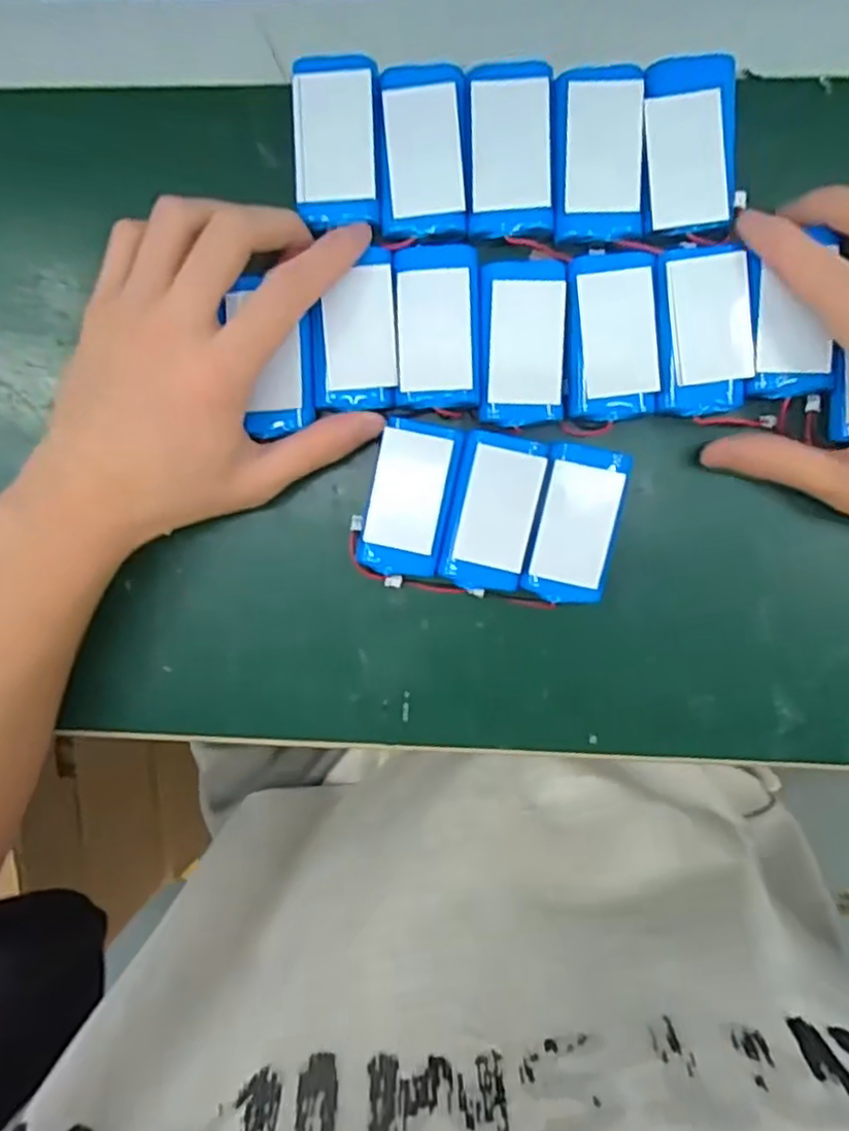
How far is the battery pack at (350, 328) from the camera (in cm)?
31.3
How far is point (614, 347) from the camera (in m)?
0.304
